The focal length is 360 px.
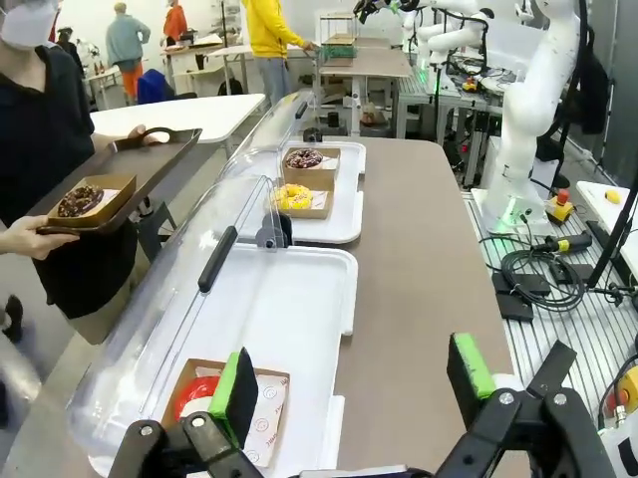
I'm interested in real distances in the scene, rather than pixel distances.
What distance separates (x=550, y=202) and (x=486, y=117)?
60.71 inches

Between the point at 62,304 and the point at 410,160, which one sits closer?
the point at 62,304

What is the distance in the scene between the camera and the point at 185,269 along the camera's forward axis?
1.240 feet

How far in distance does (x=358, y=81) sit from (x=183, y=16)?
112.85 inches

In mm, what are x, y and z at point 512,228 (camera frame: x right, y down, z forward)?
(554, -45, 927)

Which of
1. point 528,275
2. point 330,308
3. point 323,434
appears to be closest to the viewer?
point 323,434

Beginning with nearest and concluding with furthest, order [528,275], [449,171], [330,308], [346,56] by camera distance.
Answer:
[330,308]
[528,275]
[449,171]
[346,56]

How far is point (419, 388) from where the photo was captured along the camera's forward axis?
44.3 cm

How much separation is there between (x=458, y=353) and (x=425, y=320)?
43.9cm

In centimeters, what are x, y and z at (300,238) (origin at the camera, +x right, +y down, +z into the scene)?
(-3.2, -1.1, 66.3)

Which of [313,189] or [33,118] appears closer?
[33,118]

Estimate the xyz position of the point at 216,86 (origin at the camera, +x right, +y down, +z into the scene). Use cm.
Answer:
(-122.0, -190.6, 395.9)

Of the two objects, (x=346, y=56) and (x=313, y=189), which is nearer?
(x=313, y=189)

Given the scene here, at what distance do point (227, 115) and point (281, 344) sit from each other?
3.836 ft

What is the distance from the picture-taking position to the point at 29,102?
476 millimetres

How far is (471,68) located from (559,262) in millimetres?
2355

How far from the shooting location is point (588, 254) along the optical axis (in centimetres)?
83.1

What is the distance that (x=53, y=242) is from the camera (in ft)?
1.51

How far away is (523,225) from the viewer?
0.93 meters

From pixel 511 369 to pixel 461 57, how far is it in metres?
3.44

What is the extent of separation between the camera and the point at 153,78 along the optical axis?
314.1 centimetres

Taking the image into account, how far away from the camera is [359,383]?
1.493 feet

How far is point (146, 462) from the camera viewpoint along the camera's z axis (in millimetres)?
74
